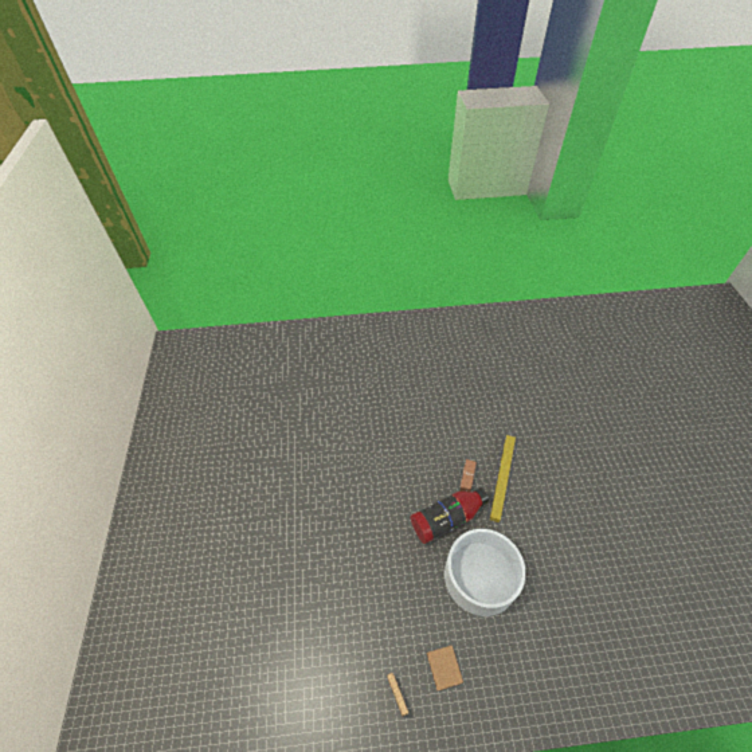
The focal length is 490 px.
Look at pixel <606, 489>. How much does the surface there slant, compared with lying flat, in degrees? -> 0
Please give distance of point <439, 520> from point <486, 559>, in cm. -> 10.7
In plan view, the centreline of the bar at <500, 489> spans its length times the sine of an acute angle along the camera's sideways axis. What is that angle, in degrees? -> 20
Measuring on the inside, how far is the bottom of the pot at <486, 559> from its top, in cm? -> 5.5
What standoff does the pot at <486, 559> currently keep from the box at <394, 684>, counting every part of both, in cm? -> 14.7
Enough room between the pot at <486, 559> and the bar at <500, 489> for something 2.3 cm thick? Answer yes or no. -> yes
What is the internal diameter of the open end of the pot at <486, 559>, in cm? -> 11.2
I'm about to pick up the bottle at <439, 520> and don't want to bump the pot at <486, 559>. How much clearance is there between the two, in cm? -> 2.4
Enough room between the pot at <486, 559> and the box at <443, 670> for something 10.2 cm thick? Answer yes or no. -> no
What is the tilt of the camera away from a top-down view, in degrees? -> 38
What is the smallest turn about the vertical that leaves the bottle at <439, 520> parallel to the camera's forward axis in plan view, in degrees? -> 64
